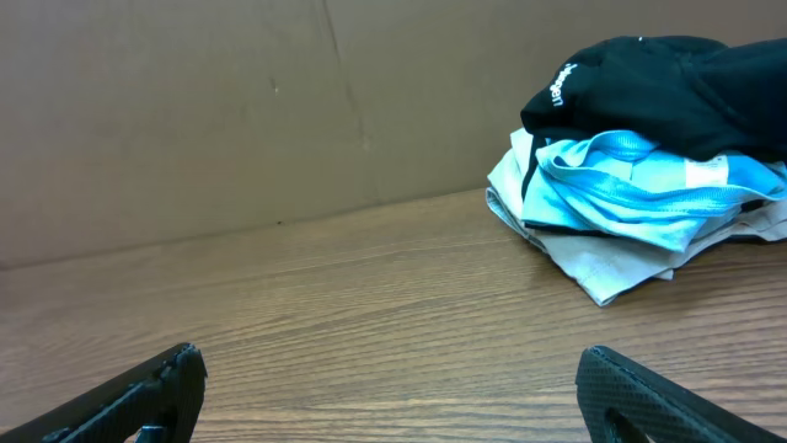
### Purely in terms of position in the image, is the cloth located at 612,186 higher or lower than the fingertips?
Higher

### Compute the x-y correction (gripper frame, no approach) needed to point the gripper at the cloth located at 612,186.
Right 179mm; down 38mm

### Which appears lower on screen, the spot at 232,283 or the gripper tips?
The gripper tips

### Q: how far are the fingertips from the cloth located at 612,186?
Approximately 297mm

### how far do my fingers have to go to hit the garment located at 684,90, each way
Right 224mm; up 36mm; forward 246mm

